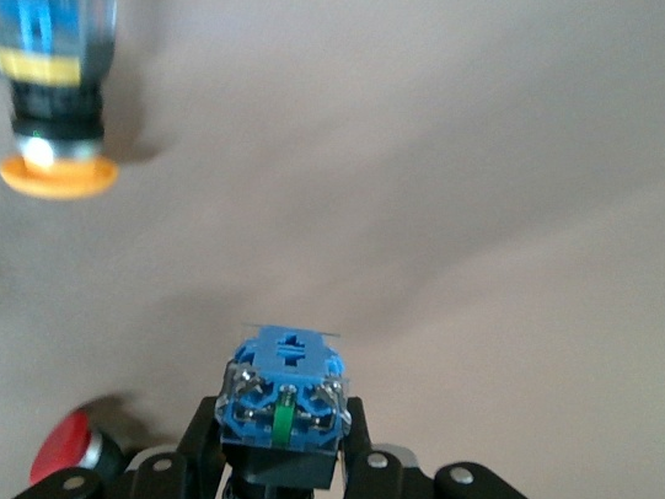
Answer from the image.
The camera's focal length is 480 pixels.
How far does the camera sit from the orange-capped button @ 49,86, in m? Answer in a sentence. Seen from the camera, the orange-capped button @ 49,86 lies at a depth of 0.141 m.
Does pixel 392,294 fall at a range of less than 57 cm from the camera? Yes.
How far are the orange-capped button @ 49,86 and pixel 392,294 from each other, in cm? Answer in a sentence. The vector from the orange-capped button @ 49,86 to pixel 392,294 has a length of 16.6 cm.
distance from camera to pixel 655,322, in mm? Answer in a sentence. The z-distance from the camera to pixel 655,322 is 268 mm.
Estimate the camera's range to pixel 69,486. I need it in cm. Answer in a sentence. Relative to the camera, pixel 69,486 sits at a depth of 10.3 cm.
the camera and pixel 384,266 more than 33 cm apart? No.
